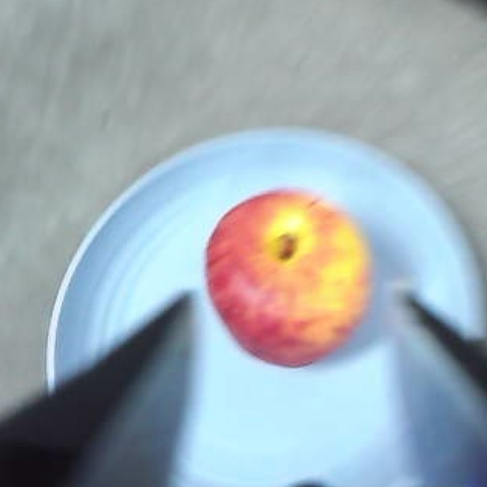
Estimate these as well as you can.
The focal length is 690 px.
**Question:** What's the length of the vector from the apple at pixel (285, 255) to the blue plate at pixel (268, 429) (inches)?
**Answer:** 3.6

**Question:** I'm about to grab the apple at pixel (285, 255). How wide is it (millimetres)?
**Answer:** 67

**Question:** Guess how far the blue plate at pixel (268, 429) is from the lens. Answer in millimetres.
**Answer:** 323

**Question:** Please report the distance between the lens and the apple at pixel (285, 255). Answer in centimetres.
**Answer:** 28.8

